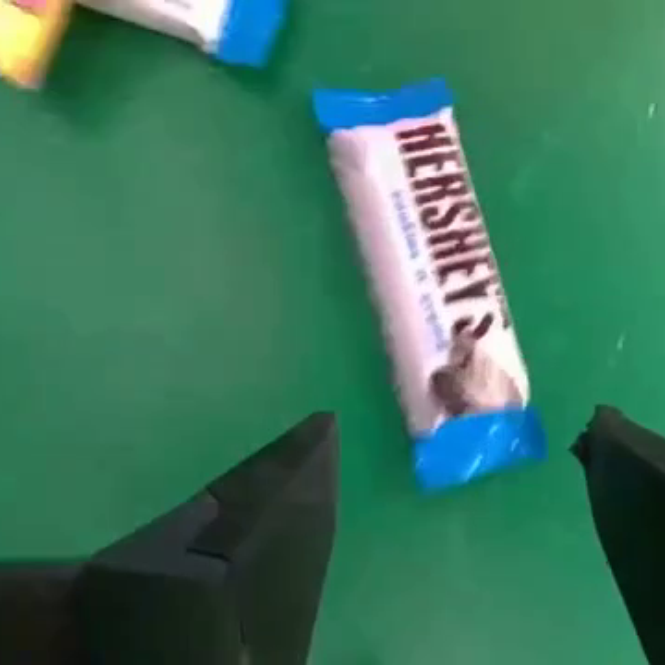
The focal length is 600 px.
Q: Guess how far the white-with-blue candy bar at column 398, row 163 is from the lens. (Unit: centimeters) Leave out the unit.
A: 13.1
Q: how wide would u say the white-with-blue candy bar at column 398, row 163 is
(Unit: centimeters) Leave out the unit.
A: 2.8
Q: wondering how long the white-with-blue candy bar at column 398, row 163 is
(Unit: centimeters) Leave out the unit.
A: 8.9
